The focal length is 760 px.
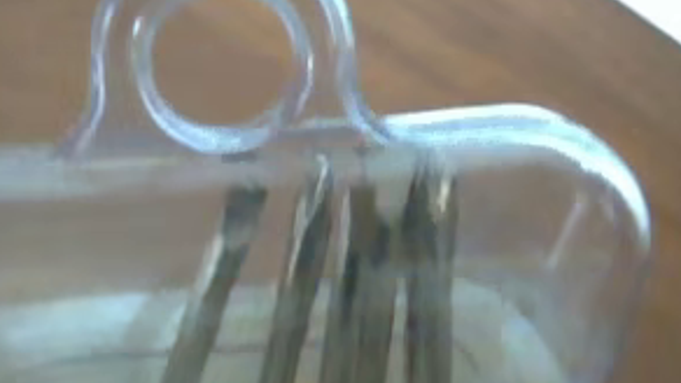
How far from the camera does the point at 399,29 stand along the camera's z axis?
441 mm

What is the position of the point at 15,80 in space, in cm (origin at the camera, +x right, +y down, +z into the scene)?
(-16.8, -5.7, 37.0)

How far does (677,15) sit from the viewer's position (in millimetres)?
470

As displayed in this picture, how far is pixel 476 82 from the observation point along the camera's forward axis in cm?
45.6

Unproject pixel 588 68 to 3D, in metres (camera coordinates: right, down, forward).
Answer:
(0.147, -0.074, 0.479)

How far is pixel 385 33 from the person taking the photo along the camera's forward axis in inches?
17.25

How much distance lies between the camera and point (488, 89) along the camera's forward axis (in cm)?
45.8

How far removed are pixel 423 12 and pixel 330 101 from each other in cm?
8.1

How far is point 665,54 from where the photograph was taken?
1.631 ft

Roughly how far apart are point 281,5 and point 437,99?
0.10 meters

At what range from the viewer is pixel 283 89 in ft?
1.35

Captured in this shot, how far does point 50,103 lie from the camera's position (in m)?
0.38

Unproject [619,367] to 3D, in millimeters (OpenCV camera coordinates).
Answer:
(162, 104, 477)

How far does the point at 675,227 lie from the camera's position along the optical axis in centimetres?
49.4
